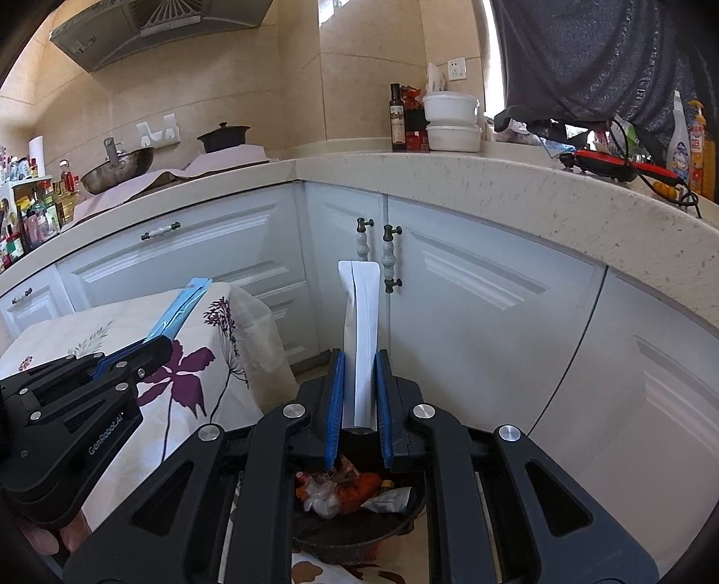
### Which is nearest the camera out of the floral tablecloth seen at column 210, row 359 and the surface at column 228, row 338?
The floral tablecloth seen at column 210, row 359

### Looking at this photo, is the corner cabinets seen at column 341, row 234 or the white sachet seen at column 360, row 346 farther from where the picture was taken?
The corner cabinets

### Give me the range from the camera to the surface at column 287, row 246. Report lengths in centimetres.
~79.8 centimetres

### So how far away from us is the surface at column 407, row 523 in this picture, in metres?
~0.230 metres

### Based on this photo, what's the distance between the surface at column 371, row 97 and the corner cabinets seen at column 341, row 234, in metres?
~0.552 metres

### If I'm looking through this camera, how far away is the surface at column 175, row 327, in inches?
~6.1 inches

